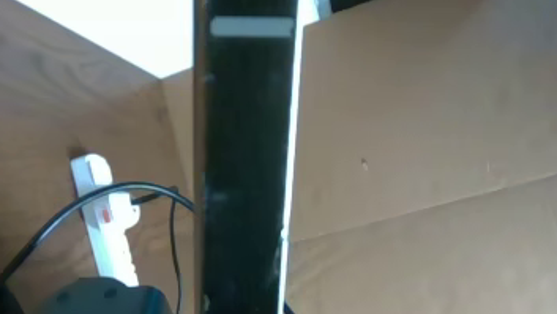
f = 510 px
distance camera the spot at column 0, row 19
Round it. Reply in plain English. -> In camera coordinates, the spot at column 0, row 19 has a depth of 60 centimeters.
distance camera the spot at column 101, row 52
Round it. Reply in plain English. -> In camera coordinates, the spot at column 101, row 52 has a depth of 85 centimeters.
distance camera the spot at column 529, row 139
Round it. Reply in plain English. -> In camera coordinates, the spot at column 529, row 139 has a depth of 94 centimeters.
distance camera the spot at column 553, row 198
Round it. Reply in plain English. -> In camera coordinates, the spot at column 553, row 198 has a depth of 93 centimeters.
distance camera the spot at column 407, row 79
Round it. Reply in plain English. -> In camera coordinates, the spot at column 407, row 79 has a depth of 99 centimeters.
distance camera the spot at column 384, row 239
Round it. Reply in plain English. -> In camera coordinates, the spot at column 384, row 239 has a depth of 98 centimeters.
